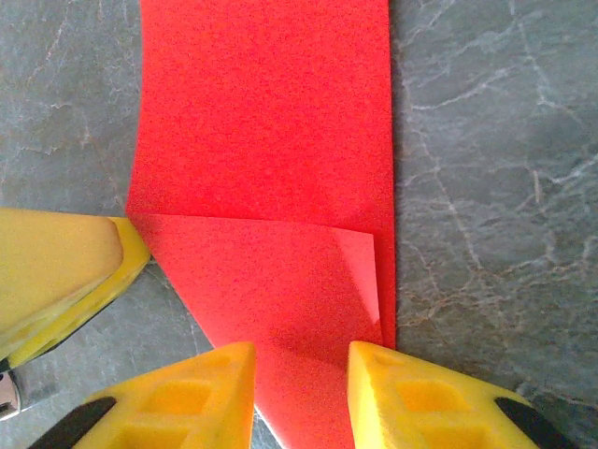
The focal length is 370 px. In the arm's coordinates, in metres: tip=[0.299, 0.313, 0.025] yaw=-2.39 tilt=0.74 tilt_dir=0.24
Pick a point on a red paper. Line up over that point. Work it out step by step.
Red paper: at (264, 125)
Where the gripper would land: (314, 352)
Error right in the picture ~ -0.016 m
Error up in the picture ~ 0.060 m
Picture right, in the arm's axes = (cos(yaw), sin(yaw)) = (cos(-2.39), sin(-2.39)) = (-0.731, -0.683)
Picture up, in the arm's axes = (-sin(yaw), cos(yaw)) = (0.683, -0.731)
Move = error right * picture right + error up * picture up = -0.016 * (-0.731, -0.683) + 0.060 * (0.683, -0.731) = (0.053, -0.033) m
New position = tip + move = (0.299, 0.313) + (0.053, -0.033) = (0.352, 0.280) m
Distance to move = sqrt(0.053**2 + (-0.033)**2) = 0.062 m
Lined up before moving (within 0.02 m)? 0.062 >= 0.02, so no
